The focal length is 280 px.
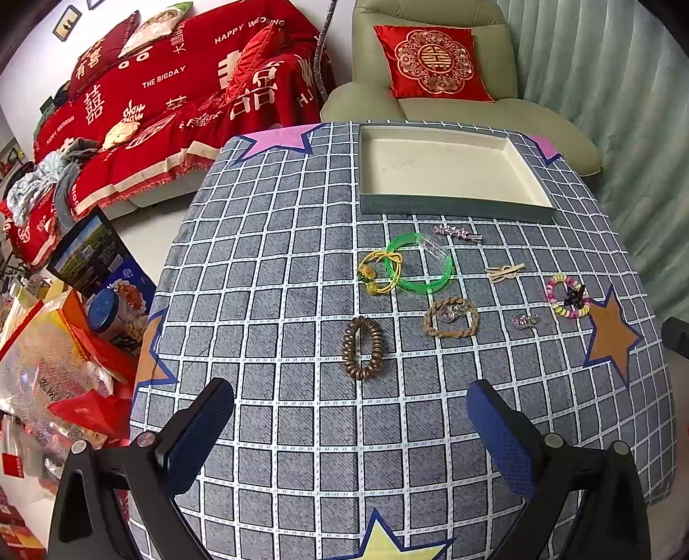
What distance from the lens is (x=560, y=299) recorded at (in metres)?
0.264

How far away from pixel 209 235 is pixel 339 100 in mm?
609

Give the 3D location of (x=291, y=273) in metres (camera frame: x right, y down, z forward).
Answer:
(-0.059, -0.008, 0.311)

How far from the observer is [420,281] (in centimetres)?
29.2

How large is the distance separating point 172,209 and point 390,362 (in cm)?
138.3

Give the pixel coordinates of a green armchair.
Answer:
(498, 56)

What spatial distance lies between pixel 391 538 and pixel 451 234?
330 millimetres

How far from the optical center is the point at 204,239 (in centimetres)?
35.5

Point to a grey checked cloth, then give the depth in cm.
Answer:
[300, 308], 28.3 cm

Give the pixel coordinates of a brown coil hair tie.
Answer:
(362, 348)

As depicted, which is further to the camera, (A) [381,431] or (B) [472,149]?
(B) [472,149]

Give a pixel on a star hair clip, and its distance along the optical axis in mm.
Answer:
(458,232), 317 mm

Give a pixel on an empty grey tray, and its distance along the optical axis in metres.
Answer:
[454, 207], 0.329 metres

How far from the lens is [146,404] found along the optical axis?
228mm

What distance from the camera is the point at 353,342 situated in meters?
0.249

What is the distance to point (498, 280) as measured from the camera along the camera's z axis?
0.284 metres

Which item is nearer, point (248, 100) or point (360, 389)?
point (360, 389)

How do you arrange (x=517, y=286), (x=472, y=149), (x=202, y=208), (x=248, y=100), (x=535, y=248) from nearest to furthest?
1. (x=517, y=286)
2. (x=535, y=248)
3. (x=202, y=208)
4. (x=472, y=149)
5. (x=248, y=100)

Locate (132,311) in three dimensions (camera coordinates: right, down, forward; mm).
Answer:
(-442, 56, 453)

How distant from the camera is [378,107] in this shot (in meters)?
0.684

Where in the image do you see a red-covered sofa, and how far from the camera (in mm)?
(165, 105), 1079 mm

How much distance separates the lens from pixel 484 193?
0.363 meters

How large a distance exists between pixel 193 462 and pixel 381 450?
0.595 feet
